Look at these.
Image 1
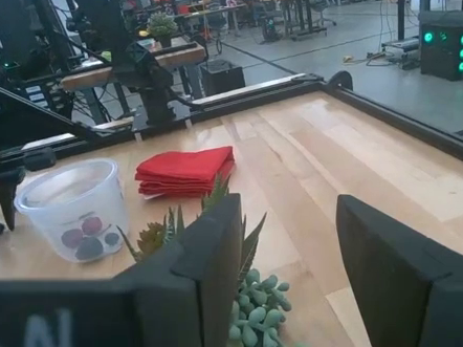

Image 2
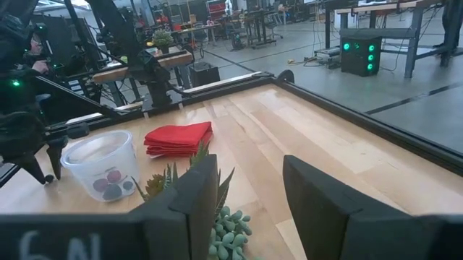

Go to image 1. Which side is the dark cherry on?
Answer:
Left
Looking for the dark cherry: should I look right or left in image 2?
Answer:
Left
